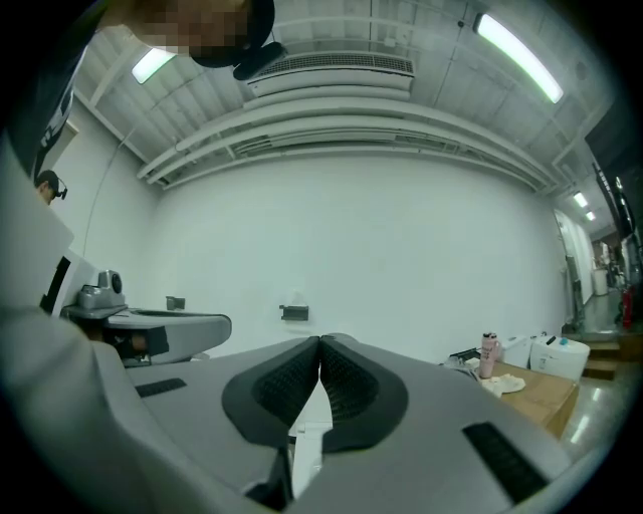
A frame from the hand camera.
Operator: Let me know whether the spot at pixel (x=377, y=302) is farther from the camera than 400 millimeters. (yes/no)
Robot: Yes.
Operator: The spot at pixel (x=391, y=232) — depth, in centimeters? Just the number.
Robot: 108.7
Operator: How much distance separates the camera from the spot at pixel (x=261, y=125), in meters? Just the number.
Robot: 1.093
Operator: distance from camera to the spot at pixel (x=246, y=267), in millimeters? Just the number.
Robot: 1115
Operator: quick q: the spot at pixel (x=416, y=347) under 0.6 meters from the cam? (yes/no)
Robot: No.
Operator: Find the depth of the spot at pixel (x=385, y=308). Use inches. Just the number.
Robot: 36.4
